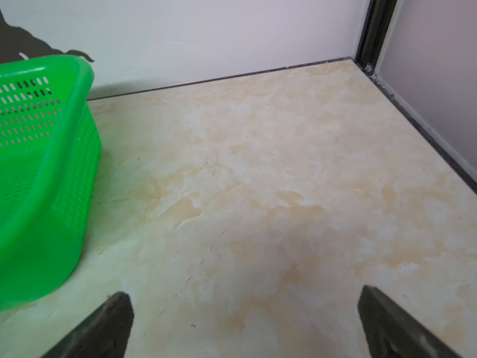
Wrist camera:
How far in front of the tool tip does the green basket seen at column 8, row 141 sit along the approach axis, ignoring sideways offset (millimeters)? Number only.
227

How big is the sideways gap from the hand to the green basket, and which way (millimeters)?
left by 314

